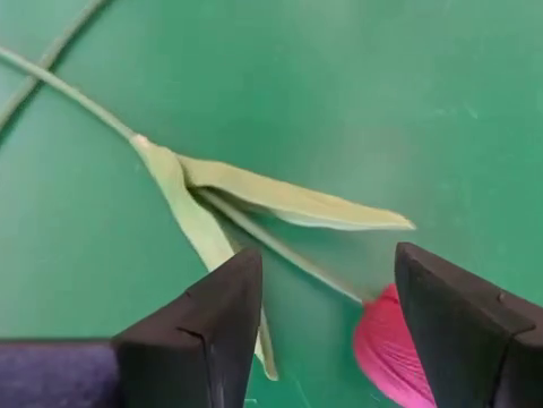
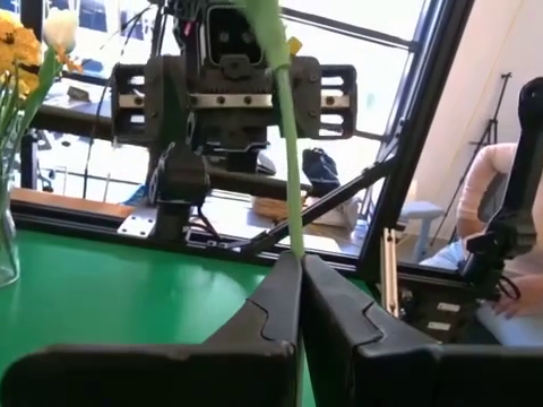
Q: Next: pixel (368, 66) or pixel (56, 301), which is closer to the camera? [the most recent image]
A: pixel (56, 301)
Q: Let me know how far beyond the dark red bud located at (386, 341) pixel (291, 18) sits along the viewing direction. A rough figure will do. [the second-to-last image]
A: 8 cm
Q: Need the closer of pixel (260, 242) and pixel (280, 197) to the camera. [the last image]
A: pixel (260, 242)
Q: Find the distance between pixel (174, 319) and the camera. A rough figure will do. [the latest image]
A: 46 cm
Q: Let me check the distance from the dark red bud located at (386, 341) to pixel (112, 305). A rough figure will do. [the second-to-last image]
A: 10 cm
